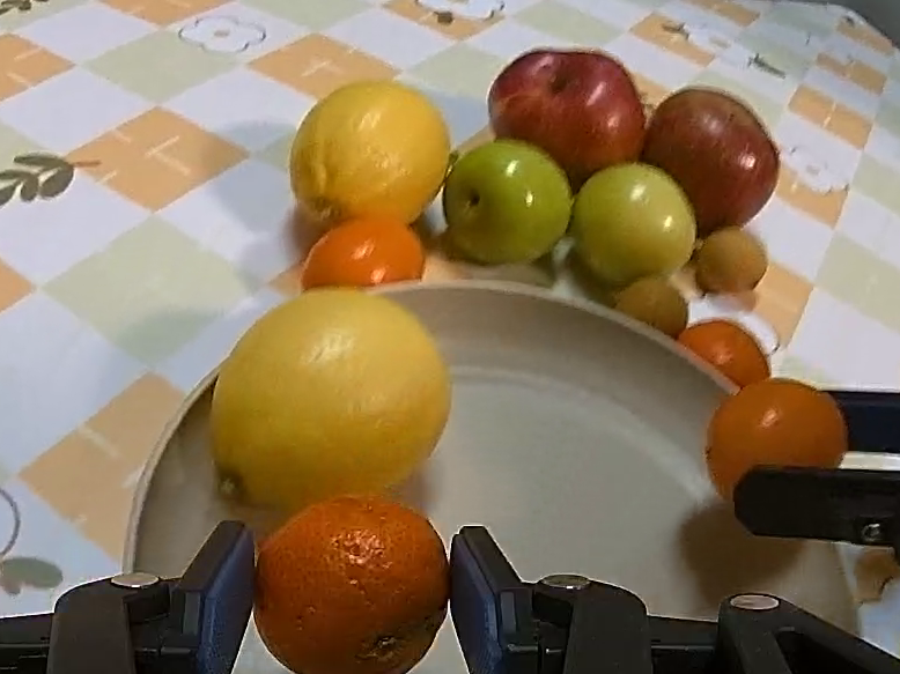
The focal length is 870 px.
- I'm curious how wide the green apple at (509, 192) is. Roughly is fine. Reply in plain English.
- The breadth of the green apple at (509, 192) is about 5cm.
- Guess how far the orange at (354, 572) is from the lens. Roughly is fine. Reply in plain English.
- The z-distance from the camera to the orange at (354, 572) is 14cm.
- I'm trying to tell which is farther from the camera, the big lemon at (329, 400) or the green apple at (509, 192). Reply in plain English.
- Comparing how far the big lemon at (329, 400) and the green apple at (509, 192) are from the camera, the farther is the green apple.
